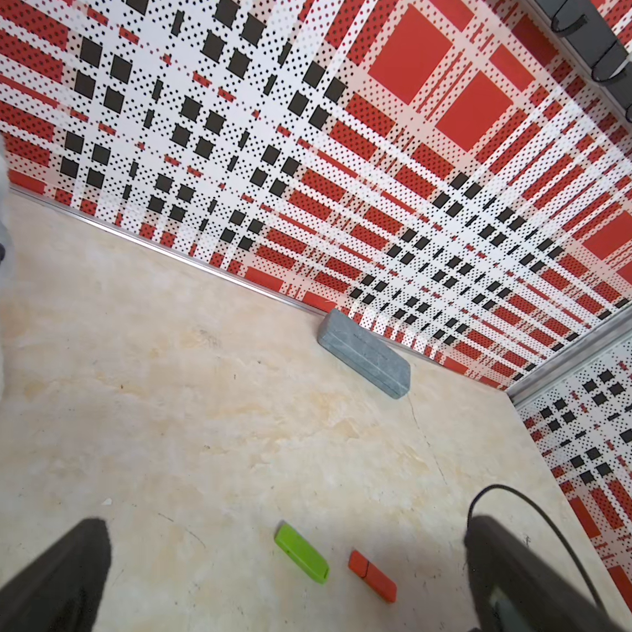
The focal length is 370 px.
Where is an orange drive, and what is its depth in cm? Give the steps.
Location: (372, 575)
Edges: (350, 556), (396, 598)
Size in the image = sqrt((396 - 350)^2 + (598 - 556)^2) = 62 px
Real size ≈ 5.9 cm
Distance = focal length * real size / size in the image = 370 * 5.9 / 62 = 35.2 cm
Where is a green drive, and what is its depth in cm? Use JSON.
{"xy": [301, 551], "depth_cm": 34.8}
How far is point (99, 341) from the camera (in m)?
0.381
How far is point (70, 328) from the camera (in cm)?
37.3
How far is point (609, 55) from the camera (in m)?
0.400
